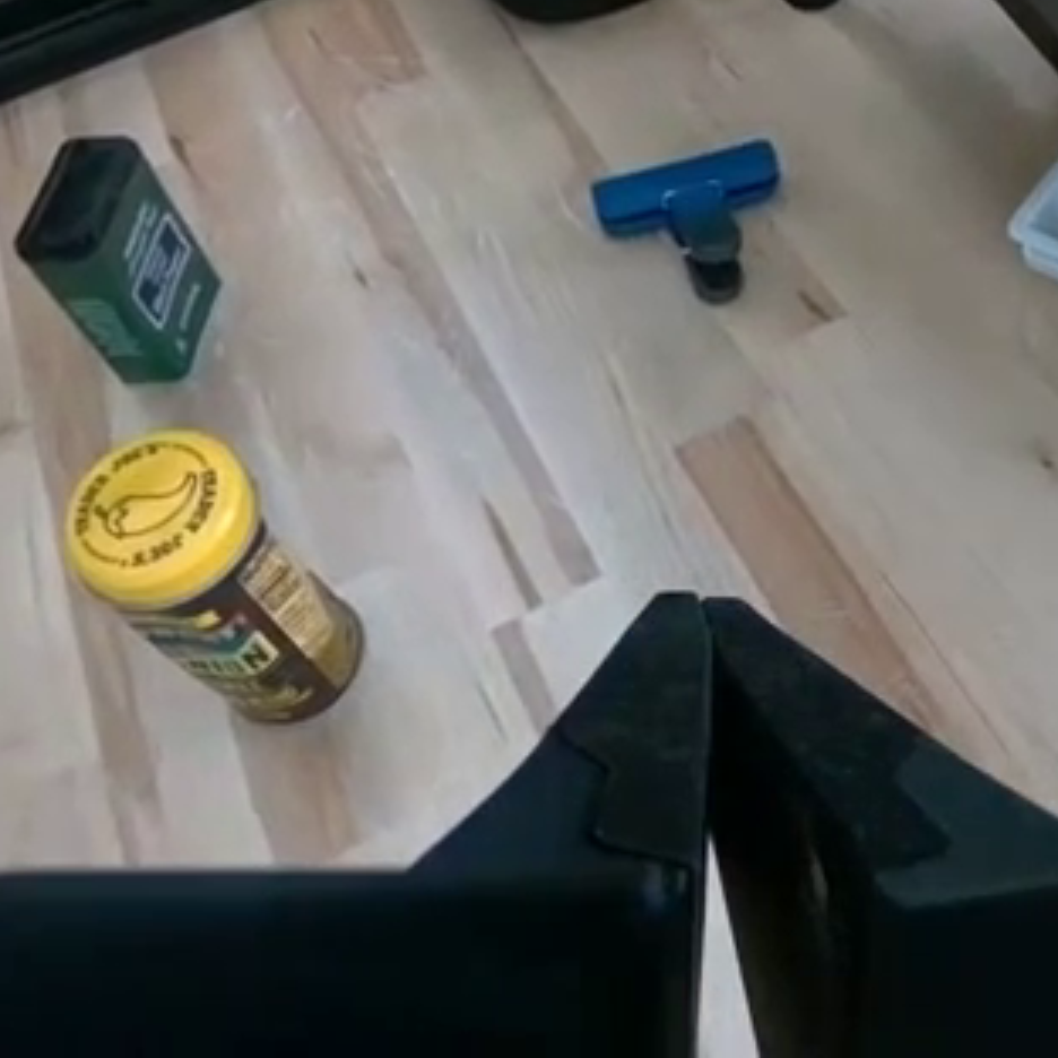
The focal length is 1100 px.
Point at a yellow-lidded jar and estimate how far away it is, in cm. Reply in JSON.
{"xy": [178, 554], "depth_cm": 27.4}
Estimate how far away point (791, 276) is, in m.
0.437
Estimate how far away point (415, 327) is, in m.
0.447
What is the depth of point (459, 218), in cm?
47.6
